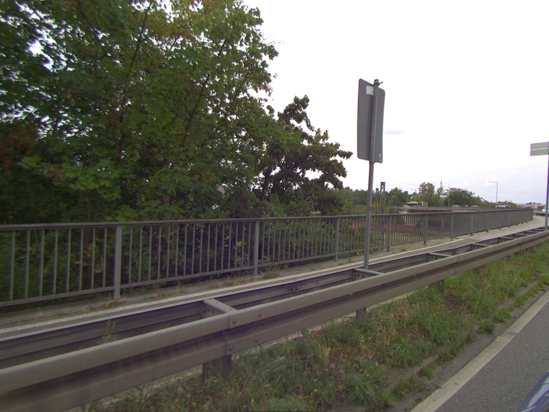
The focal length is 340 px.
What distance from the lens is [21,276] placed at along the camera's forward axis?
12047mm

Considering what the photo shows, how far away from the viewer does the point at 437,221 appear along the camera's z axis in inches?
451

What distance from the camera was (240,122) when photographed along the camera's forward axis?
675 cm

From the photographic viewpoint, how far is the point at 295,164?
38.1 feet

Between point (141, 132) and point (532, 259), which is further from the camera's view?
point (532, 259)

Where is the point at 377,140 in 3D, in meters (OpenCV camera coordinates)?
(1.25, -0.76, 4.08)

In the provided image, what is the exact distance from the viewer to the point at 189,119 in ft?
20.9

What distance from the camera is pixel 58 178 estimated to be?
5702mm

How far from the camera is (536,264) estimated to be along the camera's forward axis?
292 inches

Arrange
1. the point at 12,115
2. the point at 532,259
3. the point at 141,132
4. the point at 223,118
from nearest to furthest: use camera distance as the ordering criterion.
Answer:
the point at 141,132 → the point at 223,118 → the point at 532,259 → the point at 12,115

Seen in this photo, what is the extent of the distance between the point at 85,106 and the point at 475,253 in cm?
745

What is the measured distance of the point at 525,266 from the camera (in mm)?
6760

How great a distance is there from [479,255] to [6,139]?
8992mm

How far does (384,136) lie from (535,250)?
803cm

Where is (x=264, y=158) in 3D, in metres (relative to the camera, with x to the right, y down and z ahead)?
(-0.29, -1.42, 10.63)

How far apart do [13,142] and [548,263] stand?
1168 cm

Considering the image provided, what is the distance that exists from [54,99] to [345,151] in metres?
7.97

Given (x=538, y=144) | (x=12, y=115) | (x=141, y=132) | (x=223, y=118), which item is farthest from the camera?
(x=538, y=144)

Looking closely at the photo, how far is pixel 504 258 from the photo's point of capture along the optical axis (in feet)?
22.7

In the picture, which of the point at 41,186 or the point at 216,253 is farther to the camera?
the point at 216,253

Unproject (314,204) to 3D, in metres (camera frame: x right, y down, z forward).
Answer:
(1.37, -0.04, 11.57)

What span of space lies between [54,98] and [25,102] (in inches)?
43.6

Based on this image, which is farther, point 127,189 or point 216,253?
point 216,253
